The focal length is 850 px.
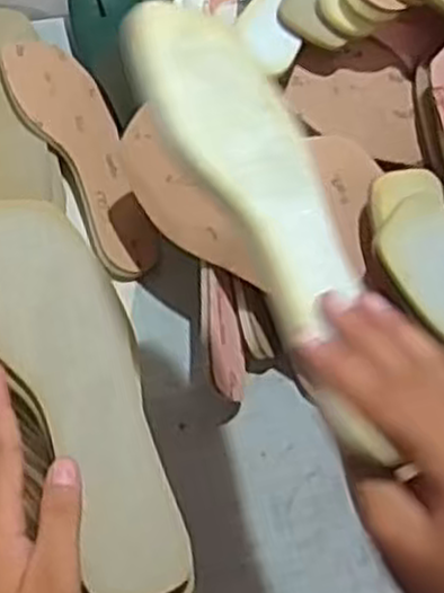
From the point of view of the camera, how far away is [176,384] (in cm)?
65.7

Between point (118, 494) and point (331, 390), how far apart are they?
0.469ft

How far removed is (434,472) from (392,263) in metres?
0.230

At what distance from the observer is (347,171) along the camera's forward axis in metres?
0.598

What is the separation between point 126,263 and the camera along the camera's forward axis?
684 mm

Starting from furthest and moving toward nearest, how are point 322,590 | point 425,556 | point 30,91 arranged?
1. point 30,91
2. point 322,590
3. point 425,556

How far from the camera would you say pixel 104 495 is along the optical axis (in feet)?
1.439

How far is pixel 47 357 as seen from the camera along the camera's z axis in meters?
0.472

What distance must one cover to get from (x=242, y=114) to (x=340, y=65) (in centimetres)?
24.6

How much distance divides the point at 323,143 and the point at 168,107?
23.3cm

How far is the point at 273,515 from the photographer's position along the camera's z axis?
62.4cm

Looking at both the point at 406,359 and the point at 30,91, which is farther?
the point at 30,91

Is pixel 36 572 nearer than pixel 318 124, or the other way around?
pixel 36 572

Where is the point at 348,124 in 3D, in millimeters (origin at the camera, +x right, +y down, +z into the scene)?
(93, -127, 624)

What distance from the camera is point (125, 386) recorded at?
478mm

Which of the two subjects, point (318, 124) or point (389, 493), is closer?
point (389, 493)

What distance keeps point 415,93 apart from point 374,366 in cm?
34.1

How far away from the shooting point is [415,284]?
22.07 inches

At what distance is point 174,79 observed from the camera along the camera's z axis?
15.54 inches

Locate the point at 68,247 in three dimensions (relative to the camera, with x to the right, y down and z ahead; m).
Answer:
(-0.091, -0.029, 0.500)

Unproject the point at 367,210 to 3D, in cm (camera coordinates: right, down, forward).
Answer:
(9.8, -5.9, 58.0)

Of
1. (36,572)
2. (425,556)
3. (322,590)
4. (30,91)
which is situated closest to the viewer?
(425,556)

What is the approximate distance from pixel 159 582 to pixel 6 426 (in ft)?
0.352
